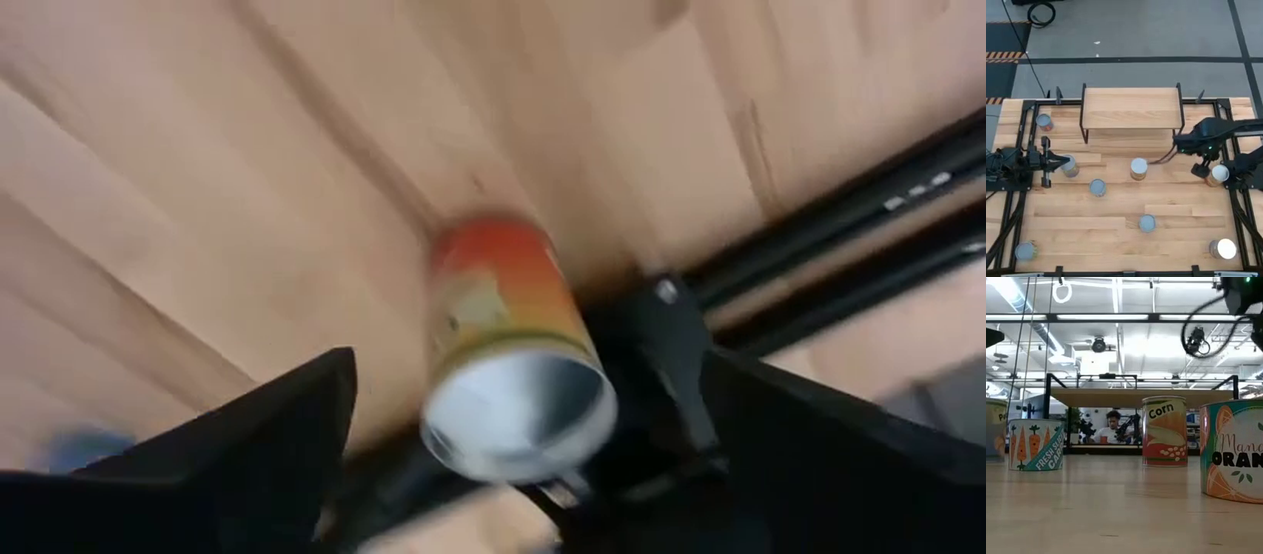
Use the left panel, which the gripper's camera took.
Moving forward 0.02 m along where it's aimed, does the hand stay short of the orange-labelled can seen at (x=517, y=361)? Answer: Yes.
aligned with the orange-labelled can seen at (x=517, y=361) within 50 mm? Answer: Yes.
